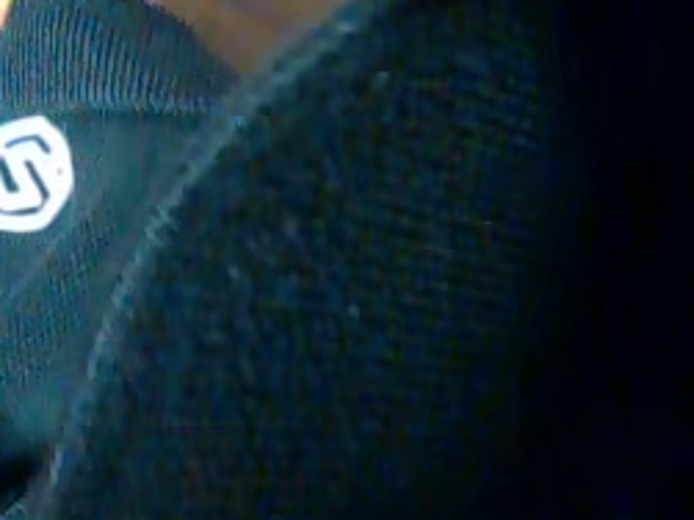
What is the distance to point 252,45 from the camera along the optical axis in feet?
0.581

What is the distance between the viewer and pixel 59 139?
0.123 meters

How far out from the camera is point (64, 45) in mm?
123

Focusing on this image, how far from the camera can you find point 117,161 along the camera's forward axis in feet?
0.397

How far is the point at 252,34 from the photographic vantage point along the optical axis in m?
0.177
